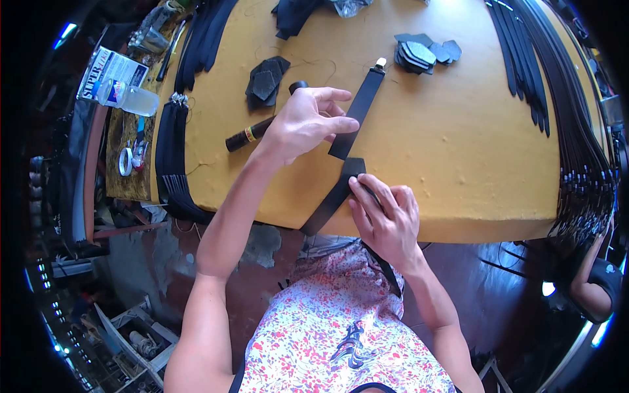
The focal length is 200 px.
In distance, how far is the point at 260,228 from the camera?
117.4cm

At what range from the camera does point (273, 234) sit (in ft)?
3.853

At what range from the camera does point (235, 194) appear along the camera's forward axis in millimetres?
229

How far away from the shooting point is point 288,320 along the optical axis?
0.268 meters

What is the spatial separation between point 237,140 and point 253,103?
0.069 meters

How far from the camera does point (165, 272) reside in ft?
4.473

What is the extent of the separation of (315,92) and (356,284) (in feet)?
1.238

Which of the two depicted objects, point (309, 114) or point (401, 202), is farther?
point (401, 202)

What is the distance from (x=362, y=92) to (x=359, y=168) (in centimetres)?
11.5

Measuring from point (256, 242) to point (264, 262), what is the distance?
0.135 m

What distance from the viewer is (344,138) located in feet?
0.849

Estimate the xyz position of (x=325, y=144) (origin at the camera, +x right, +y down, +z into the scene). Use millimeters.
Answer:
(-1, -80, 299)

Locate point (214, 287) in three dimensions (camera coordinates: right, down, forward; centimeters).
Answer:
(-16.7, 13.6, 24.8)

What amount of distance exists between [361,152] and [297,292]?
28.6 centimetres

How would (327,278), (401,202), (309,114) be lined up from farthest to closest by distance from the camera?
(327,278) > (401,202) > (309,114)

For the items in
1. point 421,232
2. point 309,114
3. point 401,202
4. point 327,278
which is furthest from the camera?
point 327,278

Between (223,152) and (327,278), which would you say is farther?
(327,278)

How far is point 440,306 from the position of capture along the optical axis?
0.297 m

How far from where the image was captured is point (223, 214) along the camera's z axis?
9.41 inches

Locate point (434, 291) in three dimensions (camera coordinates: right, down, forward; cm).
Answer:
(19.7, 17.1, 29.8)

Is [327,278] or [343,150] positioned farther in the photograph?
[327,278]

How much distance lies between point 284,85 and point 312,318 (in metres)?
0.390

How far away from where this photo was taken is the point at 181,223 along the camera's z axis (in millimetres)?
1231
